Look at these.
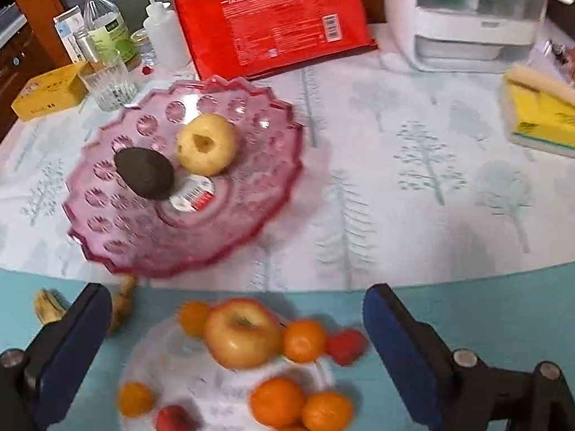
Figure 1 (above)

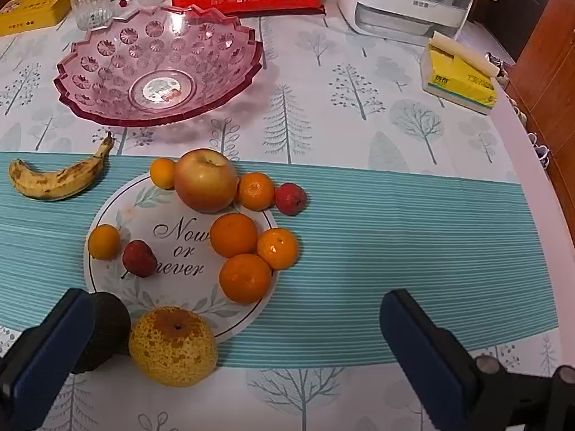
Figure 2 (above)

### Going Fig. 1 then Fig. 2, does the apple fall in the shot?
no

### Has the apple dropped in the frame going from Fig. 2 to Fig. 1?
yes

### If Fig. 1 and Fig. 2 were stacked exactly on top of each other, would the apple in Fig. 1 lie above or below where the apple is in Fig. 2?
below

